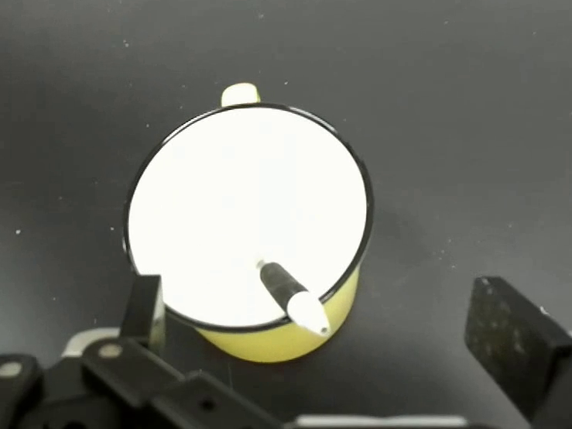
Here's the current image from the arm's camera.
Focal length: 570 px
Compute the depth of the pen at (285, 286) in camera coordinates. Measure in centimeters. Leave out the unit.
18.8

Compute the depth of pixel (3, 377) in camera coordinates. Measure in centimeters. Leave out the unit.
9.7

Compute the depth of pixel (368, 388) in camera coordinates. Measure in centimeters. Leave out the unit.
26.4

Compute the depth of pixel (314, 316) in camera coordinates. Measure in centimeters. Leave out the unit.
17.4

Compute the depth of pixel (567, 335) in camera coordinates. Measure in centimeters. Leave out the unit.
13.7

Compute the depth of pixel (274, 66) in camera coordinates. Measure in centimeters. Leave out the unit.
35.1

